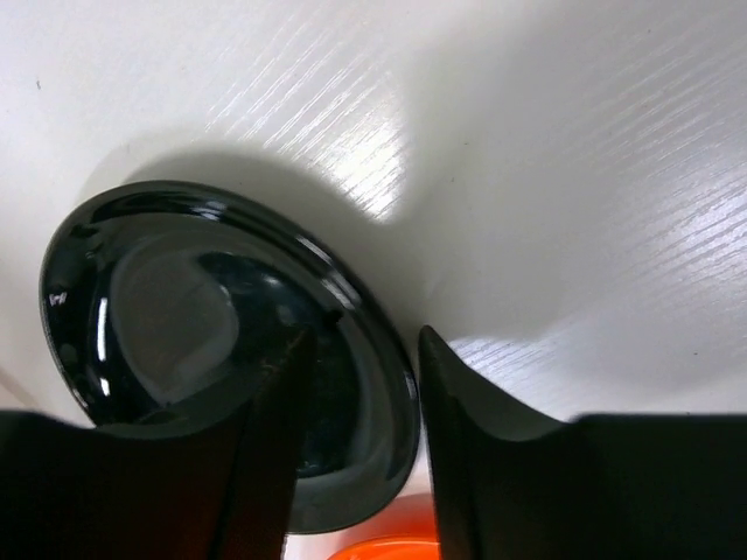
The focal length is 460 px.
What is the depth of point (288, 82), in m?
0.126
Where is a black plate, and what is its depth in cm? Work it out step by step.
Pixel: (172, 279)
Edge pixels: (50, 244), (416, 444)
Span in pixels = sqrt((416 - 50)^2 + (444 - 244)^2) = 417 px
True span ≈ 13.8 cm
Depth = focal length * true span / span in pixels = 460 * 13.8 / 417 = 15.2 cm
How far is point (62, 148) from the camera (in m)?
0.157
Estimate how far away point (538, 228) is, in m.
0.124
